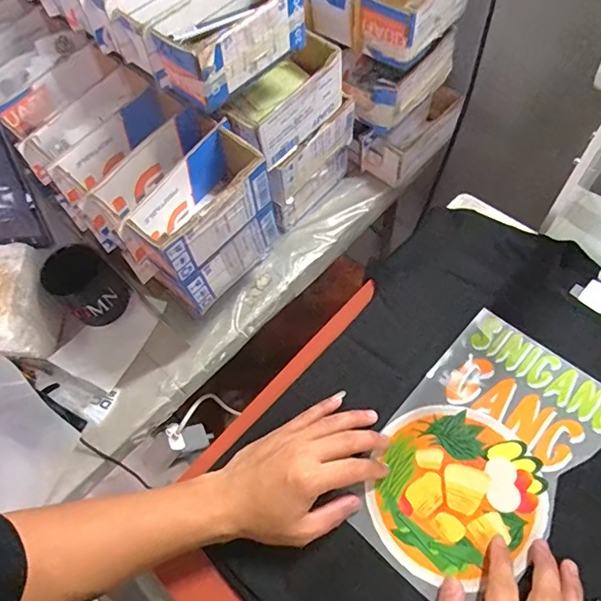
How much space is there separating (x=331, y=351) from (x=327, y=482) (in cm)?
14.3

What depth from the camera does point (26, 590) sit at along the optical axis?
331mm

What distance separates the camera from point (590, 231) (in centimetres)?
68.2

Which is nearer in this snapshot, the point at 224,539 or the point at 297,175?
the point at 224,539

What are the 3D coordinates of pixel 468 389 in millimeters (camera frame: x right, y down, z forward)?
(167, 88, 476)

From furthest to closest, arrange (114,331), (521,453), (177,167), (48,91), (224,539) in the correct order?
(114,331) > (48,91) > (177,167) > (521,453) > (224,539)

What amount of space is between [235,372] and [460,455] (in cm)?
38.7

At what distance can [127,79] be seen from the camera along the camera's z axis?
0.590 metres

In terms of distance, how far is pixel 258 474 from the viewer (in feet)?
1.344

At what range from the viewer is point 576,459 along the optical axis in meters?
0.439

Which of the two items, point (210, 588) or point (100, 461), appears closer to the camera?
point (210, 588)

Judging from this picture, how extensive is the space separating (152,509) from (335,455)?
158 mm

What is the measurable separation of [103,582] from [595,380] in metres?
0.470

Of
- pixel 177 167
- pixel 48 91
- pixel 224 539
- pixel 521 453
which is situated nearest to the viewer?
pixel 224 539

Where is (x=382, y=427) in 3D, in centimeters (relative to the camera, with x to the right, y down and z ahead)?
(7.9, 12.4, 46.6)

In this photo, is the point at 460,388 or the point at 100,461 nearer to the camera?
the point at 460,388

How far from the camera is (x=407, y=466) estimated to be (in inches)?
17.70

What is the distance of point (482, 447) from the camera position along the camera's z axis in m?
0.450

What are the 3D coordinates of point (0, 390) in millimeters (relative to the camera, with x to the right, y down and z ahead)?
(-393, 117, 622)

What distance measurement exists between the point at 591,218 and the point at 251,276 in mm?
493

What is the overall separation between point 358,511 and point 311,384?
125mm

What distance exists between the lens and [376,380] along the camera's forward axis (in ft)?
1.596

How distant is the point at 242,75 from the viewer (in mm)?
510
